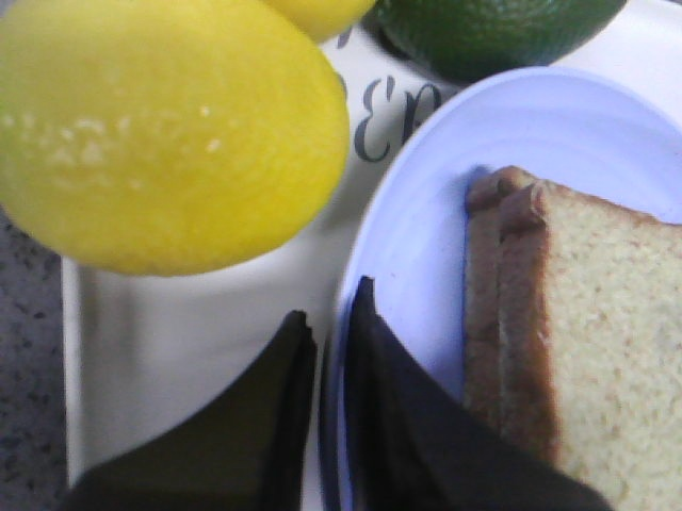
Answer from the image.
[request] Estimate the true distance between the point at (125,212) and the point at (461,69).
(A) 12 centimetres
(B) 16 centimetres
(C) 8 centimetres
[reply] (A) 12 centimetres
[request] Tell me the distance from the camera to the point at (461,69).
(A) 37 centimetres
(B) 16 centimetres
(C) 24 centimetres
(D) 55 centimetres
[reply] (B) 16 centimetres
[request] Depth to the point at (649,133), please.
(A) 36 centimetres
(B) 19 centimetres
[reply] (B) 19 centimetres
[request] Can you measure the point at (279,396) to the point at (276,264)?
(A) 7 centimetres
(B) 16 centimetres
(C) 24 centimetres
(D) 10 centimetres
[reply] (A) 7 centimetres
[request] What is the Euclidean distance between the point at (649,133) and the point at (584,389)?
(A) 11 centimetres
(B) 25 centimetres
[reply] (A) 11 centimetres
[request] Where along the depth axis is the point at (279,396), counting from the camera?
(A) 8 centimetres
(B) 33 centimetres
(C) 20 centimetres
(D) 13 centimetres
[reply] (A) 8 centimetres
[request] Would you say the point at (276,264) sits under 7 centimetres away from the camera?
(A) Yes
(B) No
[reply] (B) No
